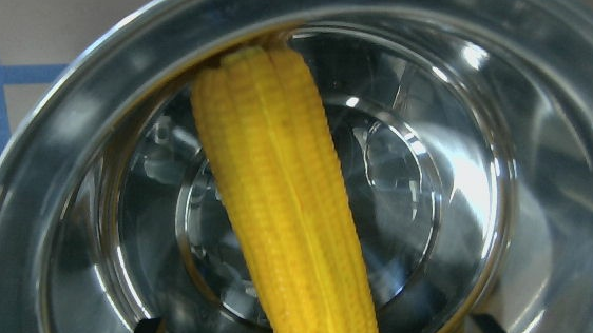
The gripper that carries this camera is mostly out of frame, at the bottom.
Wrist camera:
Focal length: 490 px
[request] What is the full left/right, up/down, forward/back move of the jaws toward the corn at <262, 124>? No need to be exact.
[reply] I'd say 16 mm to the left, 65 mm up and 27 mm forward.
